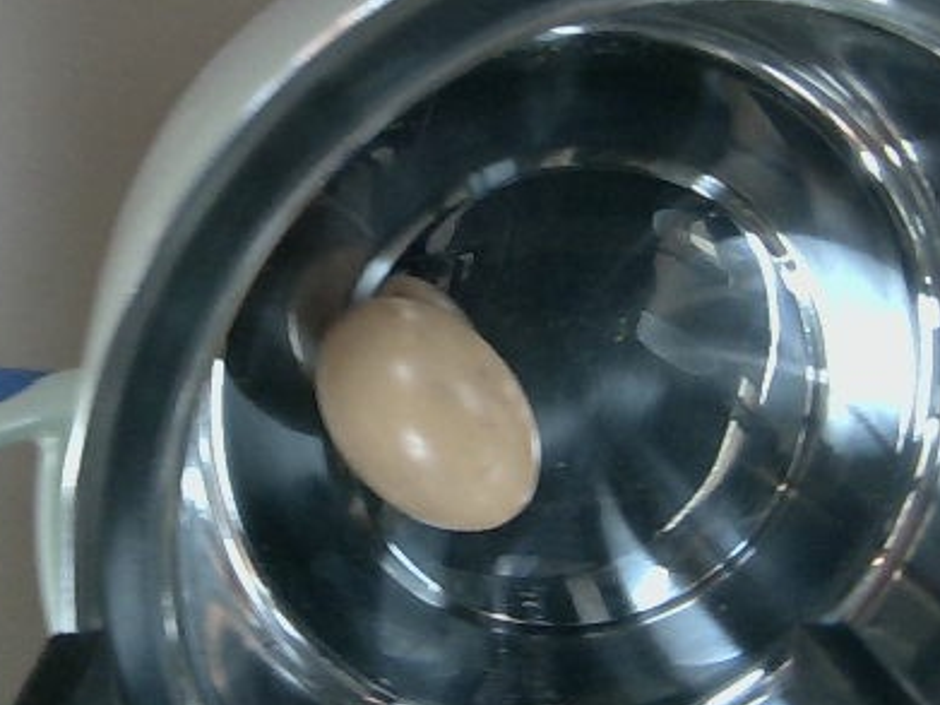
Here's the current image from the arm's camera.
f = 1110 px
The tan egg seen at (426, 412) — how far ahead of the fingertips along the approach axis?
8.4 centimetres

